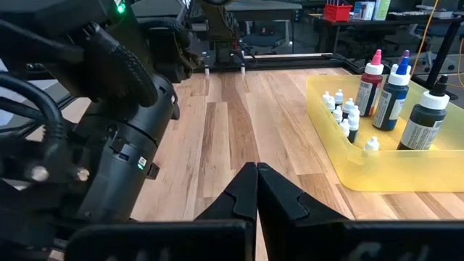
Input: Sliding the tiny dark food coloring bottle seen at (429, 112) straight sideways out of the frame, which way is the longer trip, right or left?
Output: left
Input: If the gripper moved a little to the right in this view, would it get closer to the tiny dark food coloring bottle seen at (429, 112)?
Output: yes
